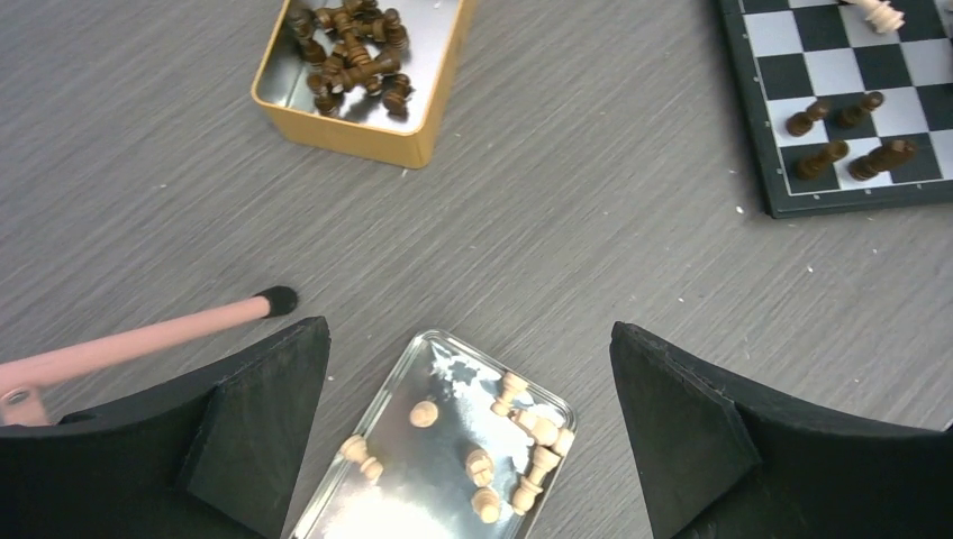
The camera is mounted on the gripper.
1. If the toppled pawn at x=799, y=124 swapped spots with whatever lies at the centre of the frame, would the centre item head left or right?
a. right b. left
a. right
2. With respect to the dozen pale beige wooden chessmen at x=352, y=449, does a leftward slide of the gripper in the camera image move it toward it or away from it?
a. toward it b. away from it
a. toward it
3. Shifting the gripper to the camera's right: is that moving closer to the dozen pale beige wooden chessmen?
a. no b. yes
a. no
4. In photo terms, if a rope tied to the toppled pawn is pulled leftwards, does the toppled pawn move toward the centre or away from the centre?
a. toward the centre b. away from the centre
a. toward the centre
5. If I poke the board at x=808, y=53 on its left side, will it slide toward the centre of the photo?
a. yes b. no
b. no
